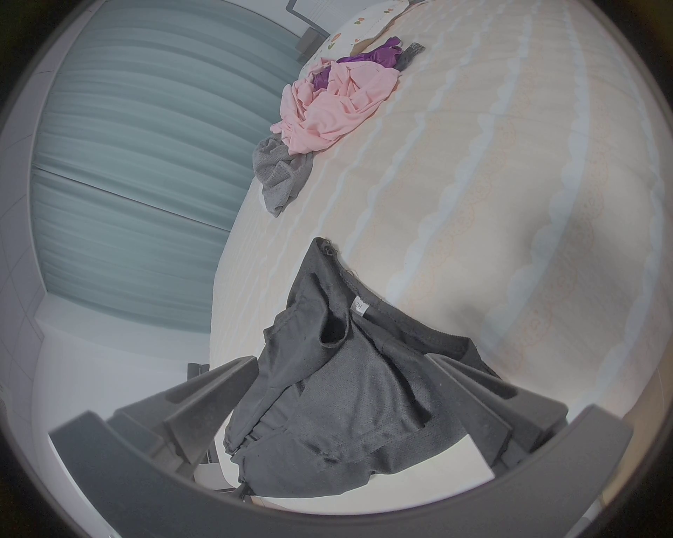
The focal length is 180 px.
Does the spot at column 280, row 139 lie beyond 0.7 m of the camera?

no

I want to know how far the spot at column 273, row 203 is from the camera. Answer in m.

0.368

I need the actual distance from the spot at column 273, row 203 to the spot at column 305, row 401, not the on-screen one. Answer in m.

0.363

Please report the distance between the lens and the spot at column 472, row 385. Answer in m.

0.053

